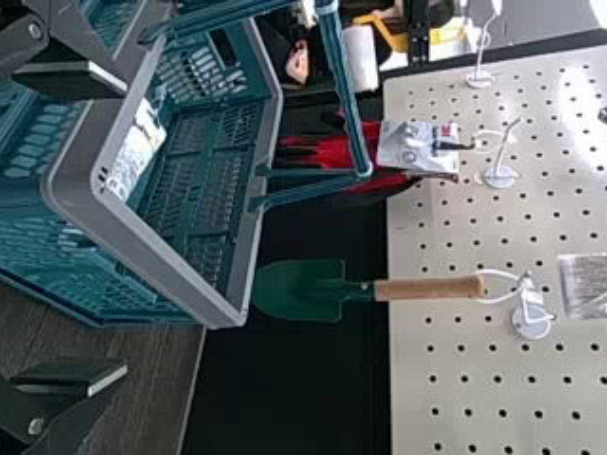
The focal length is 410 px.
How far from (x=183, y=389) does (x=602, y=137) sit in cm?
57.5

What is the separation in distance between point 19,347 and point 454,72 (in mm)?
611

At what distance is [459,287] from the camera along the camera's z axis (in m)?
0.33

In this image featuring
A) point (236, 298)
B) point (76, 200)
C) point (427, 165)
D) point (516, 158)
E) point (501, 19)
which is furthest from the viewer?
point (501, 19)

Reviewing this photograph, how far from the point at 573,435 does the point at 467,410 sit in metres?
0.08

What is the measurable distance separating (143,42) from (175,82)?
0.25 m

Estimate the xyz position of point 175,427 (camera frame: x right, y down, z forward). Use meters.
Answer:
(-0.142, 0.223, 0.462)

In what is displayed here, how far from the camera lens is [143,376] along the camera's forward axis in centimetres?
43.2

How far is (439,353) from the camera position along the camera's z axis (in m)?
0.40

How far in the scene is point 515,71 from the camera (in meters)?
0.57

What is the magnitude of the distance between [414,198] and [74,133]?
0.39 meters

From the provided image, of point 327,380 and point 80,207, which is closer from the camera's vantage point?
point 80,207

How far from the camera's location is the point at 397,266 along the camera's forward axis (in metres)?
0.46

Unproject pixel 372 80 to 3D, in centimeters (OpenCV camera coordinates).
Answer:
(9.4, -19.9, 55.3)

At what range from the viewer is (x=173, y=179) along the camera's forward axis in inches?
17.37

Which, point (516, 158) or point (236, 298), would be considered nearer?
point (236, 298)

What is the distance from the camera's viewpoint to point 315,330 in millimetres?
474

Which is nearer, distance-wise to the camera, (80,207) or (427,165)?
(80,207)

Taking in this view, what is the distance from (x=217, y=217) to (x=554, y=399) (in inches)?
13.57

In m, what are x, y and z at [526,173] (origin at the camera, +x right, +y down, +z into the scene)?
(0.263, -0.064, 0.476)

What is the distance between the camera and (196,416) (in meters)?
0.47

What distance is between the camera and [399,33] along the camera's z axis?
54.2 centimetres

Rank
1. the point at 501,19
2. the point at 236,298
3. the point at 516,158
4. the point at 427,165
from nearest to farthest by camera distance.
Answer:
the point at 236,298, the point at 427,165, the point at 516,158, the point at 501,19
